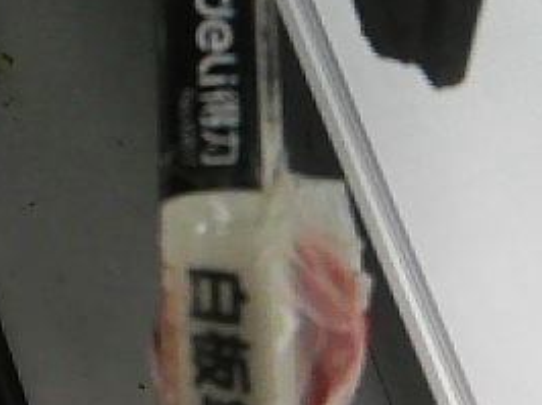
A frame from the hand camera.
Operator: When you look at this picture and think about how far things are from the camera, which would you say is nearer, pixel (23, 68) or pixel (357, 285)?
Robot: Pixel (357, 285)
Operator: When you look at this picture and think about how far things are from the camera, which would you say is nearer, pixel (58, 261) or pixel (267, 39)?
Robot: Pixel (267, 39)
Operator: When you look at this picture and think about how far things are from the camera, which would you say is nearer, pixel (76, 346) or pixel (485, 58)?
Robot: Pixel (485, 58)
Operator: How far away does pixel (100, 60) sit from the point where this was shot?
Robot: 111.6 cm
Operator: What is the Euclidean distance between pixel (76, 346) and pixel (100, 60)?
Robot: 31.7 cm
